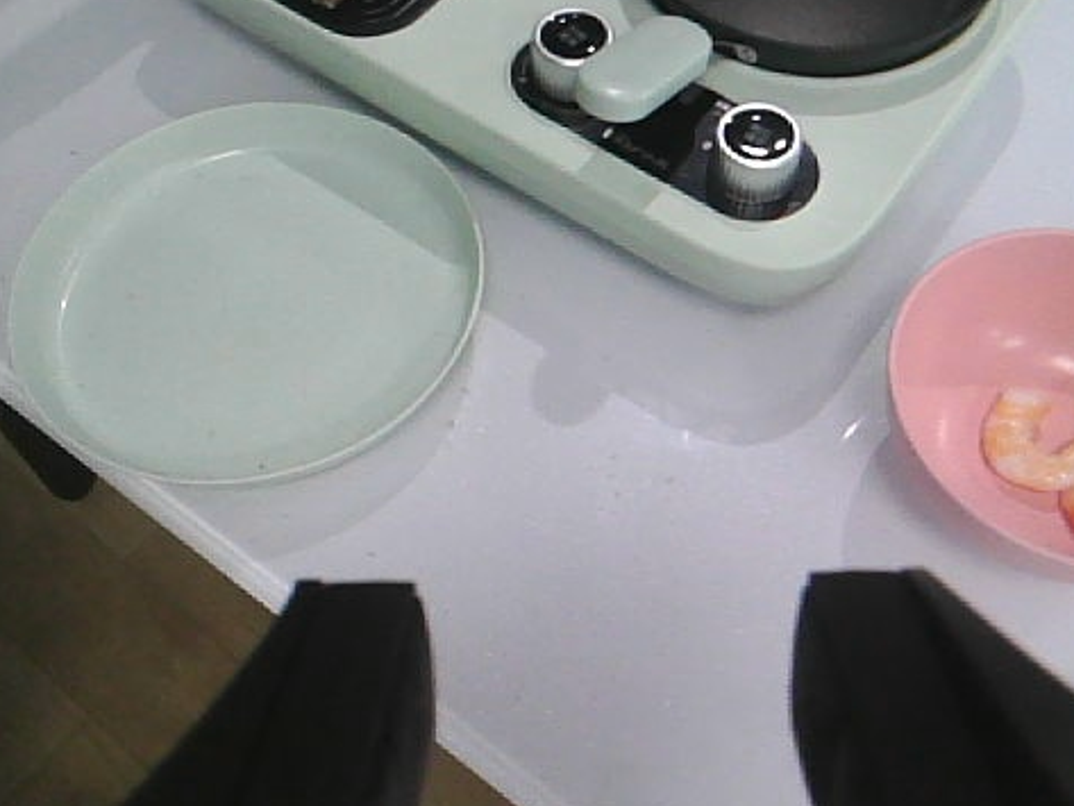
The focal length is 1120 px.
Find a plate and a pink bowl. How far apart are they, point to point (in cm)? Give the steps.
Plate: at (250, 291), depth ≈ 46.1 cm
Pink bowl: at (1047, 309), depth ≈ 42.6 cm
Offset in the image plane ≈ 31.3 cm
Depth offset = 46.1 - 42.6 = 3.5 cm
Total distance = √(offset in the image plane² + depth offset²) = √(31.3² + 3.5²) = 31.5 cm
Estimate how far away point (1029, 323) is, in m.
0.429
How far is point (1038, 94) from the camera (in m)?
0.532
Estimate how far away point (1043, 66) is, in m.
0.541
